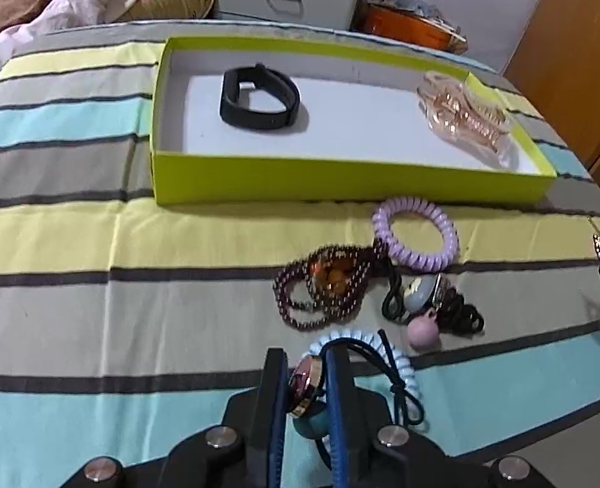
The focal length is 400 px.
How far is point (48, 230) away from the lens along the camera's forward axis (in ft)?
0.57

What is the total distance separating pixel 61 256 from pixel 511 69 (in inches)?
61.25

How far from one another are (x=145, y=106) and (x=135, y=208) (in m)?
0.10

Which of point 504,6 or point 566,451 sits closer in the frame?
point 566,451

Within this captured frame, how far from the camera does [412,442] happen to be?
71 millimetres

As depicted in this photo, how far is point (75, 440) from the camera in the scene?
4.72 inches

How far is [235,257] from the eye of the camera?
0.617ft

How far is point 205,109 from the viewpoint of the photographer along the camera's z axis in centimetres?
25.5

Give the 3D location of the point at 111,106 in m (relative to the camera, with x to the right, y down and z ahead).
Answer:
(-0.133, -0.098, 0.245)

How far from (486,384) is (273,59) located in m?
0.27

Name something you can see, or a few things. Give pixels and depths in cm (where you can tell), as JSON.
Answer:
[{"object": "charm hair tie", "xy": [304, 380]}, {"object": "striped bedspread", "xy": [53, 304], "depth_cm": 15.2}, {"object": "green tray", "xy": [349, 184], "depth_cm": 21.3}]

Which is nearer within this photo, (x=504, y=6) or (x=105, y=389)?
(x=105, y=389)

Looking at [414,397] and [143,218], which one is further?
[143,218]

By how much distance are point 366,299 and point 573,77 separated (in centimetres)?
101.4

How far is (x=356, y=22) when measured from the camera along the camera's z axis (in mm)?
1144

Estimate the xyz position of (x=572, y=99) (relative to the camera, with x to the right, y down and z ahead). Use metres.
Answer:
(0.690, -0.373, 0.781)

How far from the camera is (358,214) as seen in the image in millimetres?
223

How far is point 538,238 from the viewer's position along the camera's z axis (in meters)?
0.25
